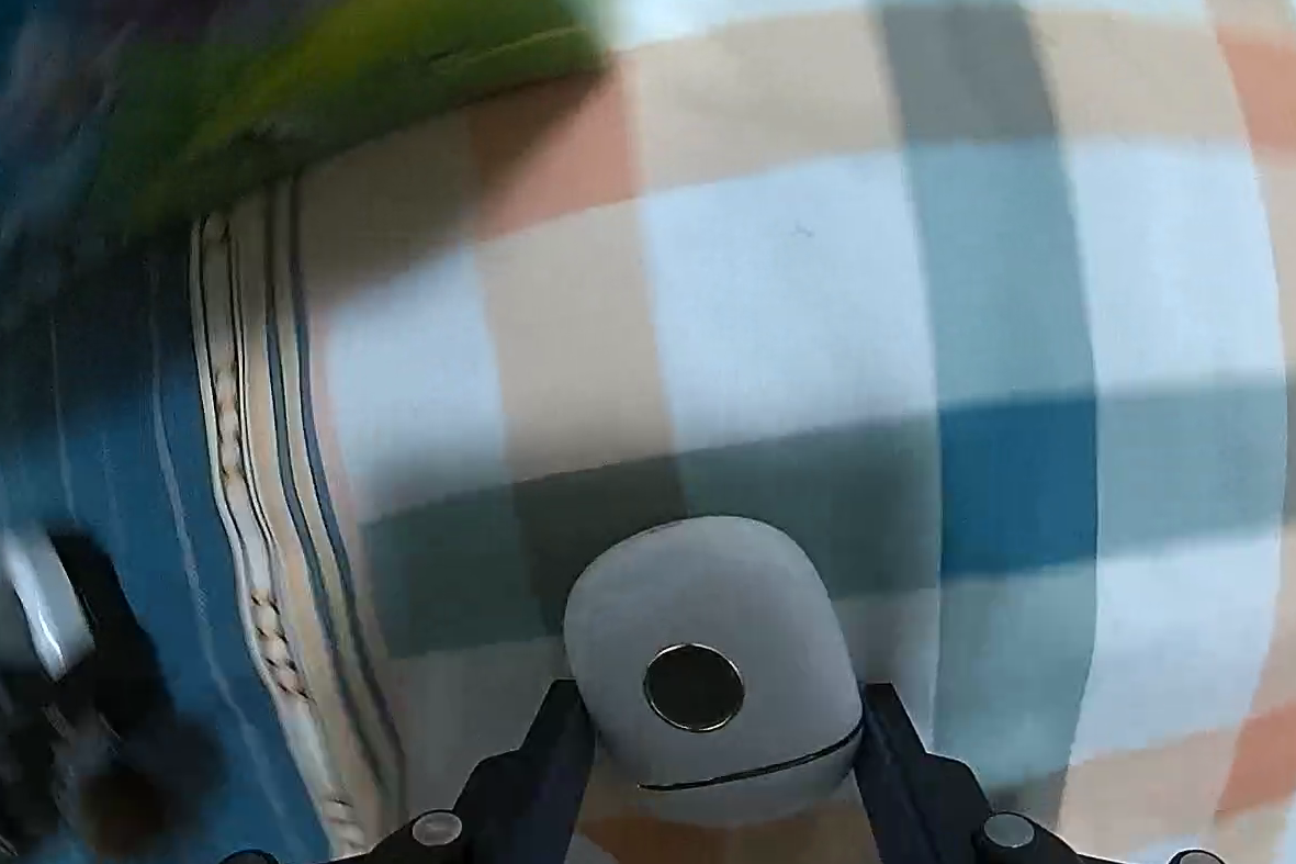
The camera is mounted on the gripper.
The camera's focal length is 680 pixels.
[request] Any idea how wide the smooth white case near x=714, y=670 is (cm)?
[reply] 4.4 centimeters
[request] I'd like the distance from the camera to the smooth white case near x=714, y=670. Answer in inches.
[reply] 4.1 inches
